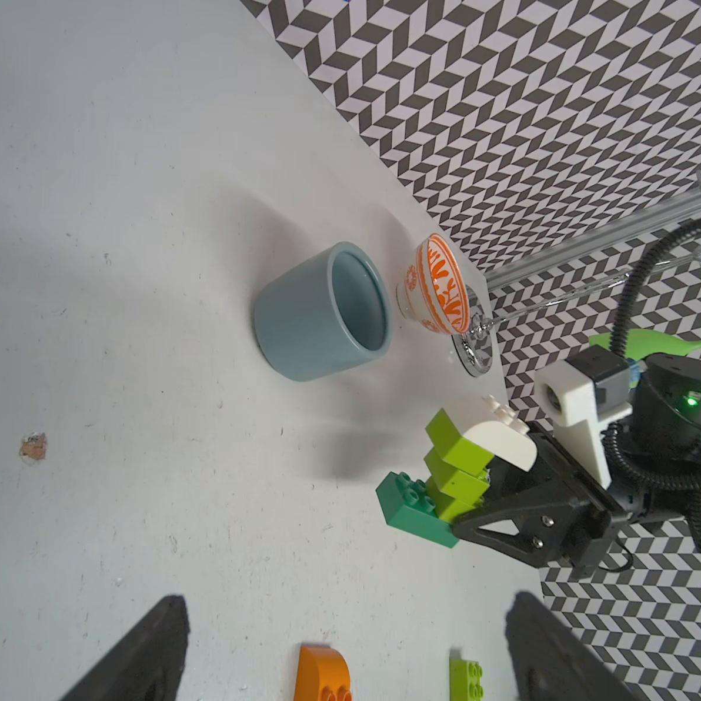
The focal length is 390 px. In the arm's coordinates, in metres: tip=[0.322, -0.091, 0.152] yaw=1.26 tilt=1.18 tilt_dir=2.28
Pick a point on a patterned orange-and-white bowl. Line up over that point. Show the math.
Patterned orange-and-white bowl: at (429, 292)
Going straight down, the gripper lands at: (87, 591)
Gap right in the picture ≈ 0.263 m
Gap up in the picture ≈ 0.271 m
Picture right, in the arm's axes = (cos(yaw), sin(yaw)) = (cos(1.26), sin(1.26)) = (0.306, 0.952)
Picture up, in the arm's axes = (-sin(yaw), cos(yaw)) = (-0.952, 0.306)
Move = gap right × picture right + gap up × picture up = 0.263 × (0.306, 0.952) + 0.271 × (-0.952, 0.306) = (-0.178, 0.333) m
Target = tip + move = (0.322, -0.091) + (-0.178, 0.333) = (0.144, 0.242) m
Distance to move = √((-0.178)² + 0.333²) = 0.378 m
Lined up to begin with (within 0.02 m)? 0.378 ≥ 0.02, so no
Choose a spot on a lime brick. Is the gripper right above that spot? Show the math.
Lime brick: at (468, 457)
Going straight down, the gripper lands at: (87, 591)
Gap right in the picture ≈ 0.178 m
Gap up in the picture ≈ 0.075 m
Picture right, in the arm's axes = (cos(yaw), sin(yaw)) = (cos(1.26), sin(1.26)) = (0.306, 0.952)
Picture up, in the arm's axes = (-sin(yaw), cos(yaw)) = (-0.952, 0.306)
Move = gap right × picture right + gap up × picture up = 0.178 × (0.306, 0.952) + 0.075 × (-0.952, 0.306) = (-0.017, 0.192) m
Target = tip + move = (0.322, -0.091) + (-0.017, 0.192) = (0.305, 0.101) m
Distance to move = √((-0.017)² + 0.192²) = 0.193 m
Lined up (within 0.02 m)? 0.193 ≥ 0.02, so no
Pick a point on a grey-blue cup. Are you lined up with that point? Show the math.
Grey-blue cup: at (323, 310)
Going straight down, the gripper lands at: (87, 591)
Gap right in the picture ≈ 0.074 m
Gap up in the picture ≈ 0.147 m
Picture right, in the arm's axes = (cos(yaw), sin(yaw)) = (cos(1.26), sin(1.26)) = (0.306, 0.952)
Picture up, in the arm's axes = (-sin(yaw), cos(yaw)) = (-0.952, 0.306)
Move = gap right × picture right + gap up × picture up = 0.074 × (0.306, 0.952) + 0.147 × (-0.952, 0.306) = (-0.117, 0.115) m
Target = tip + move = (0.322, -0.091) + (-0.117, 0.115) = (0.205, 0.024) m
Distance to move = √((-0.117)² + 0.115²) = 0.164 m
Lined up (within 0.02 m)? 0.164 ≥ 0.02, so no
